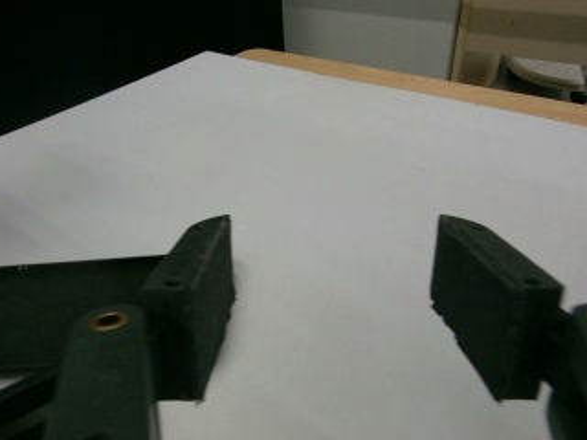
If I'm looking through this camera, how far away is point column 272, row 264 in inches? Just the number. 10
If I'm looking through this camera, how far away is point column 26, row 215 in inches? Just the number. 12
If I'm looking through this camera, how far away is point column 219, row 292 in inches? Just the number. 3
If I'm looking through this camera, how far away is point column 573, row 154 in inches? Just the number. 12
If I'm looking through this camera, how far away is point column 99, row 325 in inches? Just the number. 3
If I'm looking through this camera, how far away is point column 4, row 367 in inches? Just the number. 8
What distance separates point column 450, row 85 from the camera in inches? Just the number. 19
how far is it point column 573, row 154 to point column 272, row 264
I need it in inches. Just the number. 10
